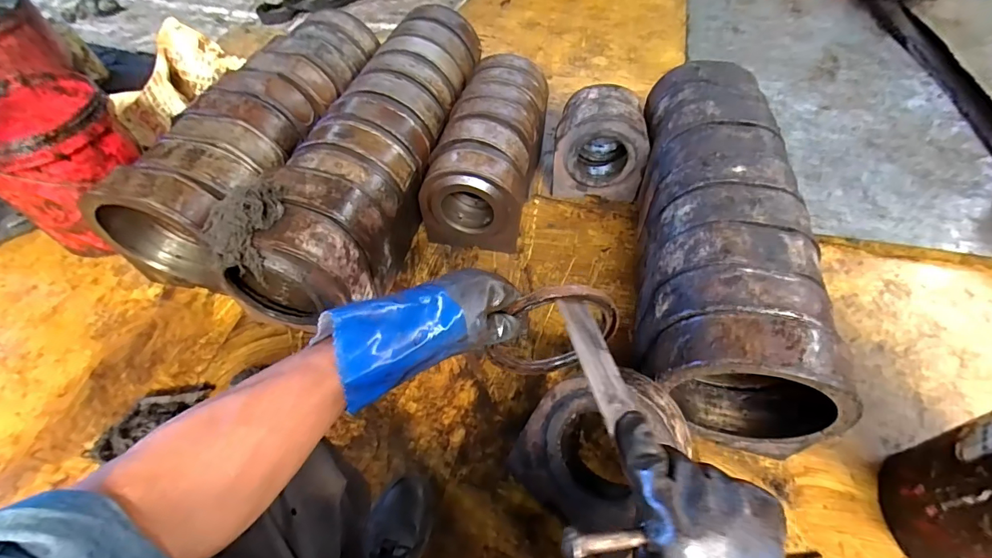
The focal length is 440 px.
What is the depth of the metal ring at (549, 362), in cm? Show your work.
Edges: (486, 353), (615, 306)
Real size ≈ 16.1 cm
Size in the image = √((615 − 486)² + (353 − 306)²) = 137 px
Distance = focal length × real size ÷ size in the image = 440 × 16.1 ÷ 137 = 51.7 cm
